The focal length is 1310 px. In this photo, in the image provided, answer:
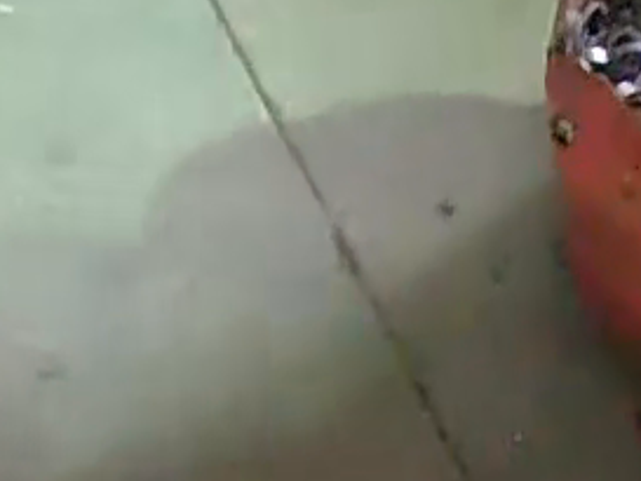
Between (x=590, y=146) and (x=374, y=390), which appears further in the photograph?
(x=374, y=390)

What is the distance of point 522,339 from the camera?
1908 millimetres

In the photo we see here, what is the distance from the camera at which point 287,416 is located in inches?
72.70

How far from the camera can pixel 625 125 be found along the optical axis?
139.9 centimetres

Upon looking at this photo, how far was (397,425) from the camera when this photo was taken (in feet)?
6.26

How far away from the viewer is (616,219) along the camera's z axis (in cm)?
148.9

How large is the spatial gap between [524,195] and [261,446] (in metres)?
0.50

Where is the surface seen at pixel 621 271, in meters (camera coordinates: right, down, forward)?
(0.355, 0.037, 1.537)

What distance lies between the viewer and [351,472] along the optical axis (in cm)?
188.7

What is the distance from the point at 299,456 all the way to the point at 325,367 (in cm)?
12.8

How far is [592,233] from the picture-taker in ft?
5.03

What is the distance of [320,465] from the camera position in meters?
1.87

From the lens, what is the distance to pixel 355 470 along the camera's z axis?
6.197ft

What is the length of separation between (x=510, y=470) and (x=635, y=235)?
564 mm

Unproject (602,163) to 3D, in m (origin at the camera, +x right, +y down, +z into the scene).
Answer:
(0.314, -0.086, 1.443)

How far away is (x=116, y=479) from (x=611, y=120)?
0.81m

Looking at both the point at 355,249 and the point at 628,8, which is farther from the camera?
the point at 355,249

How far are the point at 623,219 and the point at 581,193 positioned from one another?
0.06 meters

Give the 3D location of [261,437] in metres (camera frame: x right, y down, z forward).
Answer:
(-0.079, 0.270, 1.838)

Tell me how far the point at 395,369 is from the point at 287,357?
0.17 meters

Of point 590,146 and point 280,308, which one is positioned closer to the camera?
point 590,146
